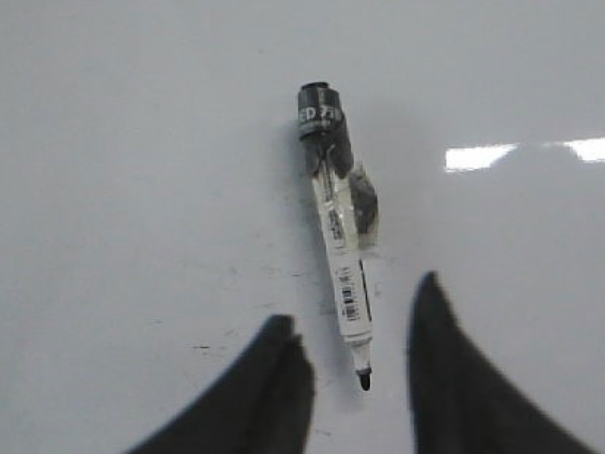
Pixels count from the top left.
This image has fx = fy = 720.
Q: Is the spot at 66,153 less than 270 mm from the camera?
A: No.
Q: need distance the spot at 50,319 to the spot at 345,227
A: 152 mm.
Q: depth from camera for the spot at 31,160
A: 361 mm.
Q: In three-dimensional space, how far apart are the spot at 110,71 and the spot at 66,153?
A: 45 mm.
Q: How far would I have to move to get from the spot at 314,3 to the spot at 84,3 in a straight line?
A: 112 mm.
